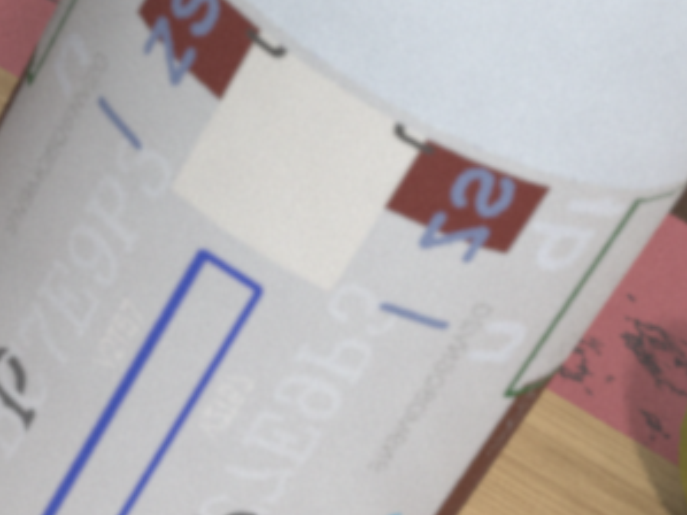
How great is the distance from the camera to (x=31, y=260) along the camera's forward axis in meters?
0.335

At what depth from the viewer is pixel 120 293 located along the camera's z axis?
326mm

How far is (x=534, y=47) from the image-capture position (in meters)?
0.301

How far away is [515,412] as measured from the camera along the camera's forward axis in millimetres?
349

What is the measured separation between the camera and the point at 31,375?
336 mm

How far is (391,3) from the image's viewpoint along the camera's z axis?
0.300 m

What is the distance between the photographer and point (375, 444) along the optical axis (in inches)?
13.13
